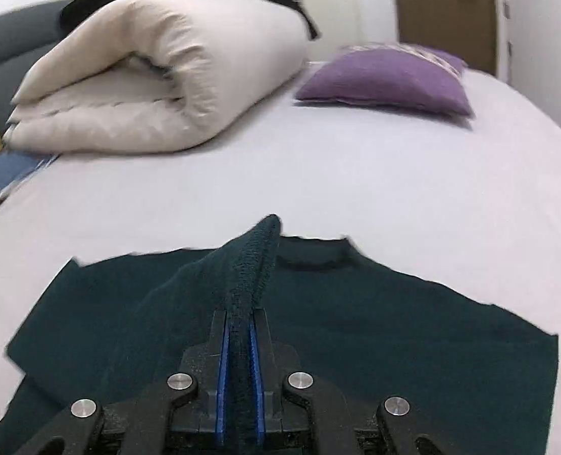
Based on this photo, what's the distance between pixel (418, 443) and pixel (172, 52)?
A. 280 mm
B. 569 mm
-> B. 569 mm
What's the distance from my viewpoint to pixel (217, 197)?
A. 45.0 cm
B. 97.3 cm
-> A. 45.0 cm
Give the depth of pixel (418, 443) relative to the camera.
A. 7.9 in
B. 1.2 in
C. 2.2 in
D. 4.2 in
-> C. 2.2 in
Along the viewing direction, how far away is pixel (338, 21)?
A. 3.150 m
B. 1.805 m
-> B. 1.805 m
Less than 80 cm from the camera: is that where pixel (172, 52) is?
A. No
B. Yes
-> B. Yes
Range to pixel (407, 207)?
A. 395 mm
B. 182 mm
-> A. 395 mm
